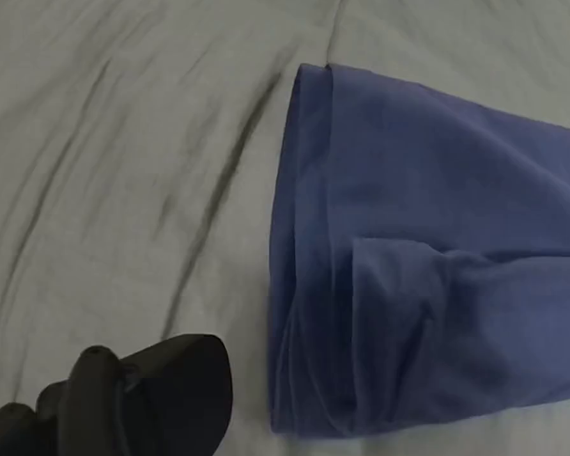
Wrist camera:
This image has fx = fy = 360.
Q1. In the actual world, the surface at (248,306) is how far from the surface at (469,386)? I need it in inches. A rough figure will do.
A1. 4 inches

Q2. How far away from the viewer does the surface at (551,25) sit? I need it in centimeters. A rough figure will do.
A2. 21 centimeters

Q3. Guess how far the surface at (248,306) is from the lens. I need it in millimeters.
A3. 133 millimeters

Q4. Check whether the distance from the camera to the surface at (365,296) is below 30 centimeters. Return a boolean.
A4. True

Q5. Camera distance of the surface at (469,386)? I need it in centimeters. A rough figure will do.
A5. 12 centimeters

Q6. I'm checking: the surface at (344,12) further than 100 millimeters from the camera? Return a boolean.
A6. True

